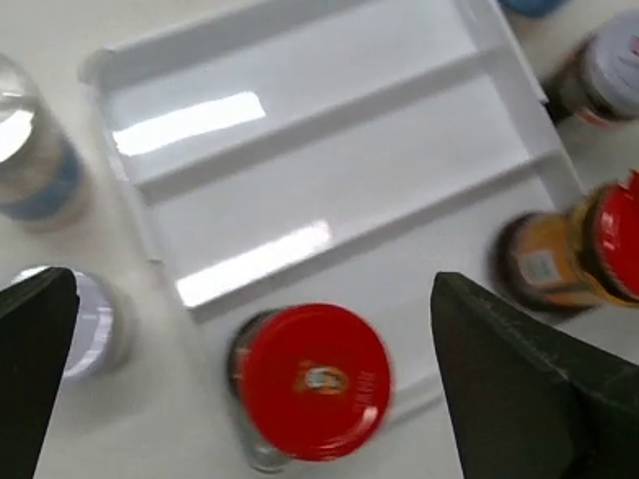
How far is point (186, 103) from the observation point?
418mm

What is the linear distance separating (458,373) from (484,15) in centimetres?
36.9

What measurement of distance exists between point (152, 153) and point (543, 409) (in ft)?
1.169

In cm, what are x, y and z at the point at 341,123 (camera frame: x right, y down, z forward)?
(1.5, -8.0, 43.7)

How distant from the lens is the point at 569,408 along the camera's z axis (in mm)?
82

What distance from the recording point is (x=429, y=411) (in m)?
0.426

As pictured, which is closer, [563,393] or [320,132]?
[563,393]

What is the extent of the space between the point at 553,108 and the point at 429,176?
0.304ft

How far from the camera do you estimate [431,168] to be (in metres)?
0.445

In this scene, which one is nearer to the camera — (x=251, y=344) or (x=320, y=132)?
(x=251, y=344)

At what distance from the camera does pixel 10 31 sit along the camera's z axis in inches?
16.14

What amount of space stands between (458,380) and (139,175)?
1.040 feet

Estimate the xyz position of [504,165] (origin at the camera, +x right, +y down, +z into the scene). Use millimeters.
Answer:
(129, -52, 456)

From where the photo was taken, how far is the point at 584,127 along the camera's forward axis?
16.68 inches

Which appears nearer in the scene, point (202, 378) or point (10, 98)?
point (10, 98)

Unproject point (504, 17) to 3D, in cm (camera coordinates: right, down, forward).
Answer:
(12.4, -14.9, 43.2)

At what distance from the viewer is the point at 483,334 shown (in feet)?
0.376

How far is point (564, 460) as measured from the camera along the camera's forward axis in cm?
8.4

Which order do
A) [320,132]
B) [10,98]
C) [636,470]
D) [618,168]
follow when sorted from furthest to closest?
[618,168] → [320,132] → [10,98] → [636,470]

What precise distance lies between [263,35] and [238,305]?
7.29 inches

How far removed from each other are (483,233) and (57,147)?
281mm

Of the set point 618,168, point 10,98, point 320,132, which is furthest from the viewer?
point 618,168

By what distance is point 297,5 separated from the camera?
42.8 centimetres
